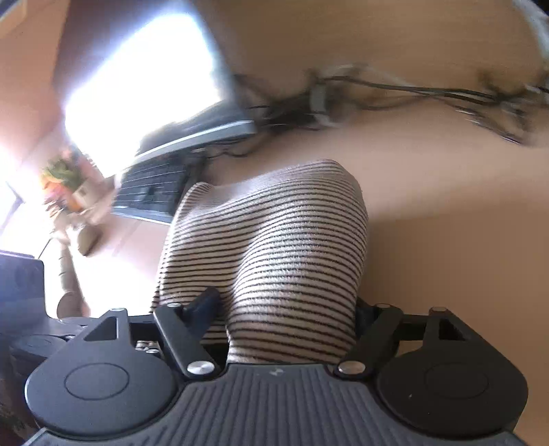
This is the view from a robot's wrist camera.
<question>What's the camera's distance to the spot at column 303, row 81 (centimeters)?</question>
<answer>37 centimeters</answer>
<question>What's the camera's distance to the spot at column 115, row 317 (centimeters)?</question>
<answer>8 centimeters</answer>
<question>What's the camera's distance to the spot at column 448, row 196 (centimeters)?</question>
<answer>19 centimeters</answer>
